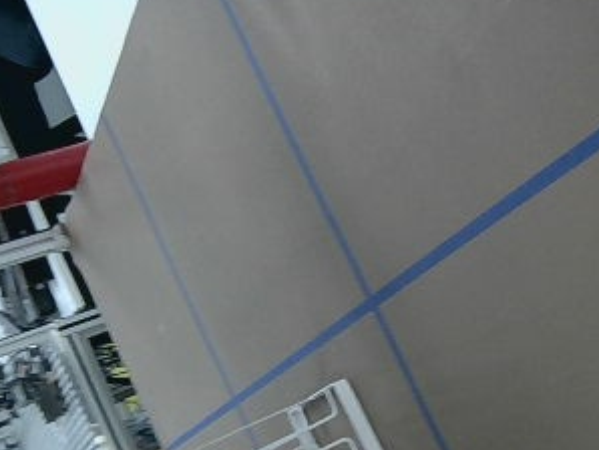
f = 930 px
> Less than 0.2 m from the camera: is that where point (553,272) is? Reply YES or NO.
NO
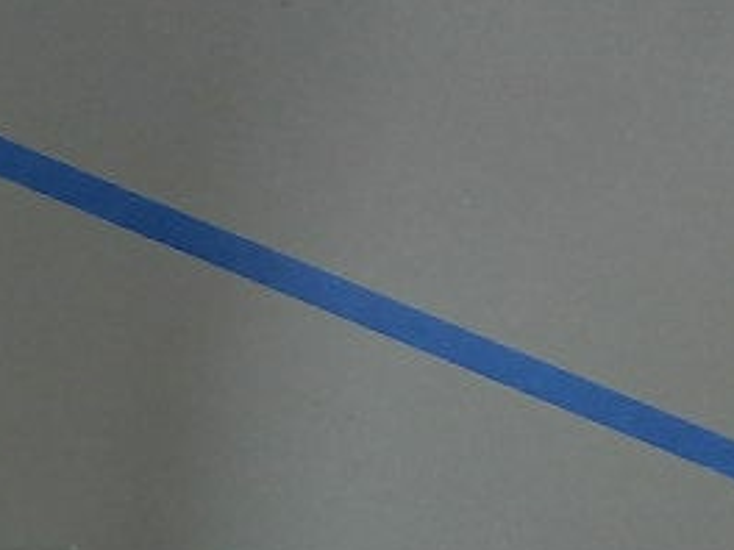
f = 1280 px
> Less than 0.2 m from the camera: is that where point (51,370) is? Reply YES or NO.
NO
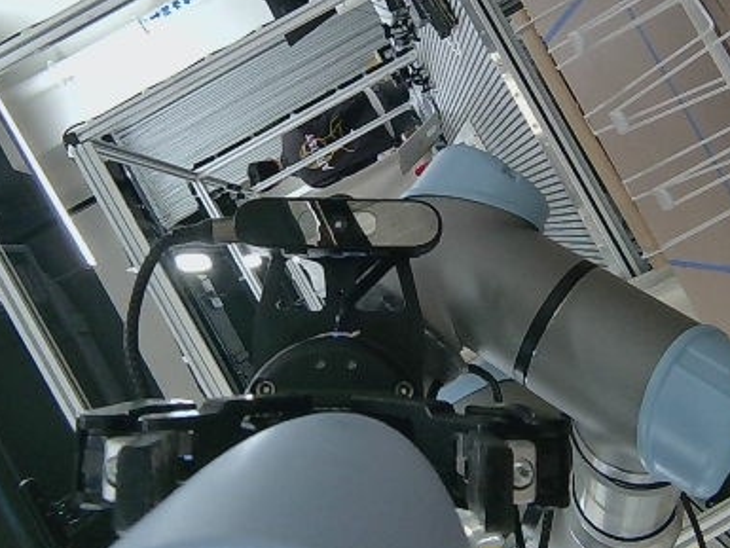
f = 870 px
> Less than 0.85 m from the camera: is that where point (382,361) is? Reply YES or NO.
YES
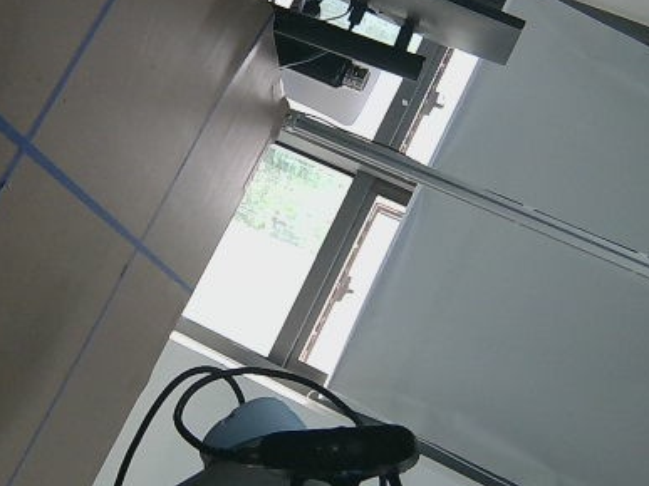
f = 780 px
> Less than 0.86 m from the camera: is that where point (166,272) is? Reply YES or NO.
NO
